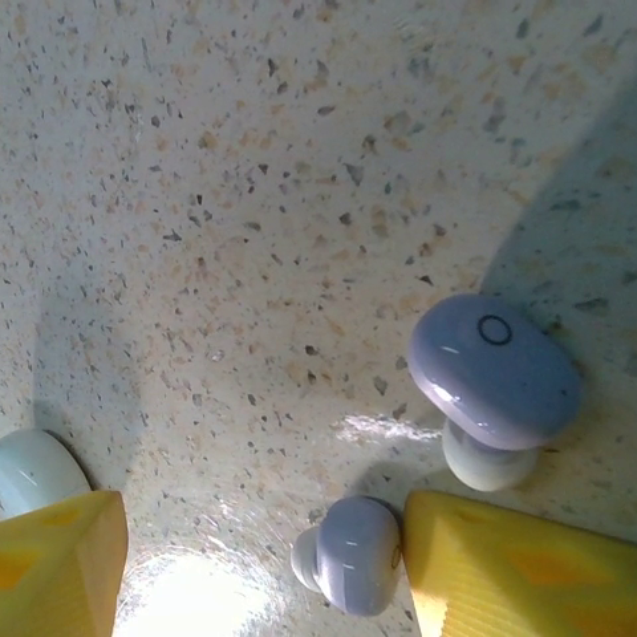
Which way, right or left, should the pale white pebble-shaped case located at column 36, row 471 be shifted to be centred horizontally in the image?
Right
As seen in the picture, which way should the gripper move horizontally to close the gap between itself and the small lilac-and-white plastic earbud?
Right
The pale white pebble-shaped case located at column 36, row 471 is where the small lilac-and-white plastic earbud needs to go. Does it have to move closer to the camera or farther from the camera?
Farther
